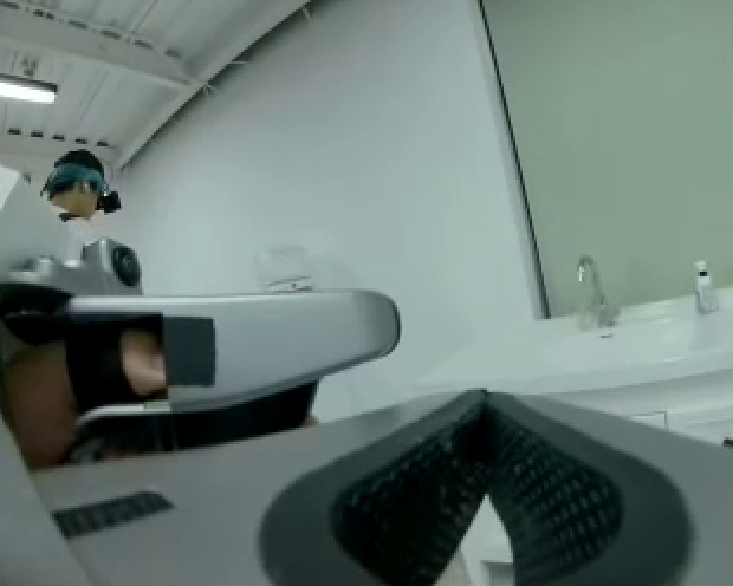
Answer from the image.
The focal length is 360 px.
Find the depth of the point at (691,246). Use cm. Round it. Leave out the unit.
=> 88
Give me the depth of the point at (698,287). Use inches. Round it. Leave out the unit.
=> 29
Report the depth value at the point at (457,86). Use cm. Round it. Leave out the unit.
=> 123
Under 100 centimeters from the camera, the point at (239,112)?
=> no
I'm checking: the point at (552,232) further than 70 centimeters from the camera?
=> yes
